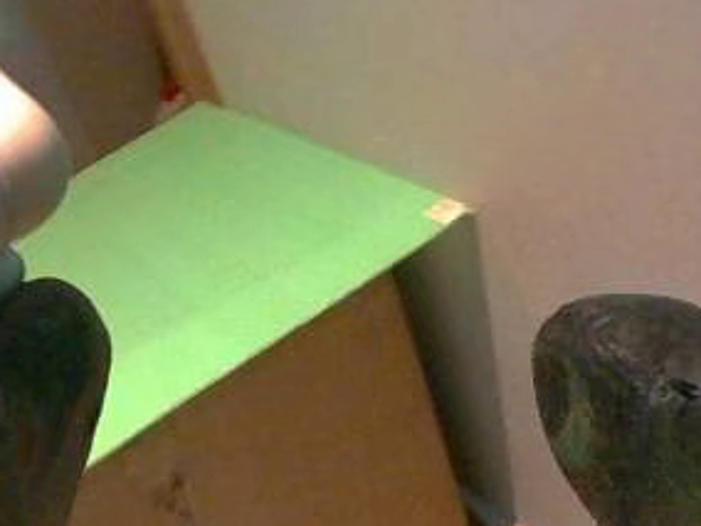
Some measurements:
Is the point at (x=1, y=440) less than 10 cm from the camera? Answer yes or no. yes
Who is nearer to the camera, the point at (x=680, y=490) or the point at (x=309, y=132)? the point at (x=680, y=490)
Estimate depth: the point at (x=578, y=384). 9.5 cm
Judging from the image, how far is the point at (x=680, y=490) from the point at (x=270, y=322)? 71.4 cm
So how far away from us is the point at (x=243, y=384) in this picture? 79.6 cm
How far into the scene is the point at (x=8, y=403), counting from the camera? 7.4 cm
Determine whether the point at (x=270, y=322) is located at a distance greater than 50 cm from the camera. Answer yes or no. yes
